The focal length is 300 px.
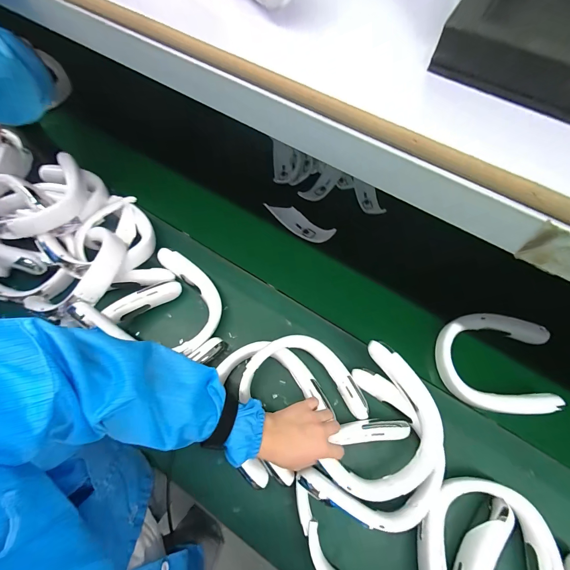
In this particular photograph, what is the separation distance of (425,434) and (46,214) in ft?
2.58

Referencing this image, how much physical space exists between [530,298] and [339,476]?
67.3cm

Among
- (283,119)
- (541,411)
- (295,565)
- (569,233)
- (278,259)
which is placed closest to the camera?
(569,233)

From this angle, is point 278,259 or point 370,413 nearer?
point 370,413

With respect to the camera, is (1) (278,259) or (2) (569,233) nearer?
(2) (569,233)

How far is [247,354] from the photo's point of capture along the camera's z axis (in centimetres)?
56.3

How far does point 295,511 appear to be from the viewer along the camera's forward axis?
48.1 centimetres

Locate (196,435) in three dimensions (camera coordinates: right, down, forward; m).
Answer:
(-0.102, 0.175, 0.349)

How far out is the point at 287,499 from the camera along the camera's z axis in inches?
19.40

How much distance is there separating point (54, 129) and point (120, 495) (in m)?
0.83

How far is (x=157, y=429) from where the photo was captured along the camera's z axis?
322 millimetres

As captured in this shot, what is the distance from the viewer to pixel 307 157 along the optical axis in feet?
2.57

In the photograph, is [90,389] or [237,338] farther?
[237,338]

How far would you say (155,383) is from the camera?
0.33 metres

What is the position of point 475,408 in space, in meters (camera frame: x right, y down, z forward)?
(0.353, 0.228, 0.555)

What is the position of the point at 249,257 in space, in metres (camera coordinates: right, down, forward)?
(-0.095, -0.074, 0.794)

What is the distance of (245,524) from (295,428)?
0.22m

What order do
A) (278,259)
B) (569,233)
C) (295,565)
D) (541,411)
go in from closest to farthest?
(569,233), (295,565), (541,411), (278,259)

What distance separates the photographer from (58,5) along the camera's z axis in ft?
1.00

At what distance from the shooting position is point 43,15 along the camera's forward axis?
13.05 inches

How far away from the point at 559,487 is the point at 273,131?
0.71 m

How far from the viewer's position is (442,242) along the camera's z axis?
76.7 cm

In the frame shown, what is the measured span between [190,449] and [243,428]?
227 mm
